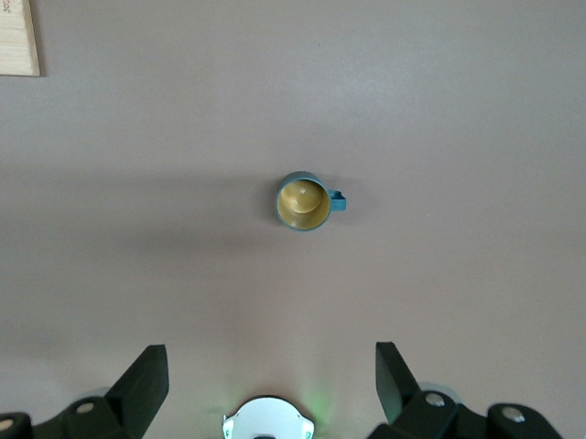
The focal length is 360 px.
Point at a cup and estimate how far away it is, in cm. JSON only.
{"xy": [306, 203], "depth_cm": 60.0}
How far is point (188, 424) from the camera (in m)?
0.744
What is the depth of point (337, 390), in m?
0.718
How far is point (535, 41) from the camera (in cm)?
54.0
